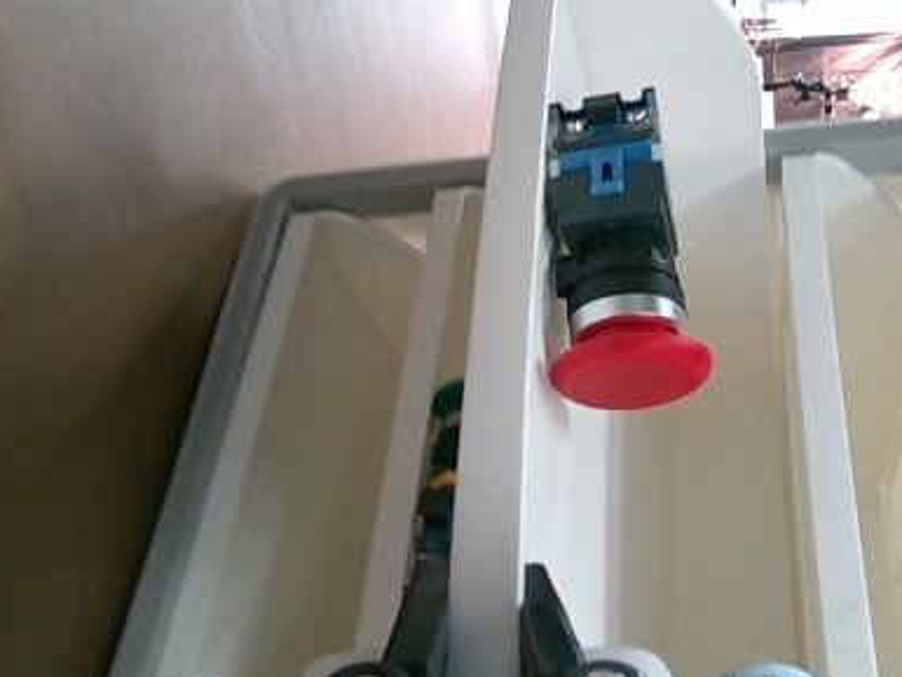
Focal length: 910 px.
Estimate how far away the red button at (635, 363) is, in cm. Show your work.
Physical size ≈ 3.9 cm
Edges: (554, 363), (711, 363)
Size in pixels = 711 - 554 = 157 px
Distance from the camera = focal length · physical size / size in pixels = 910 · 3.9 / 157 = 22.6 cm
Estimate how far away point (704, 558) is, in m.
0.300
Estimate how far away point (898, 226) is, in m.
0.325
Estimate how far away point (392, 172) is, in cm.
36.8
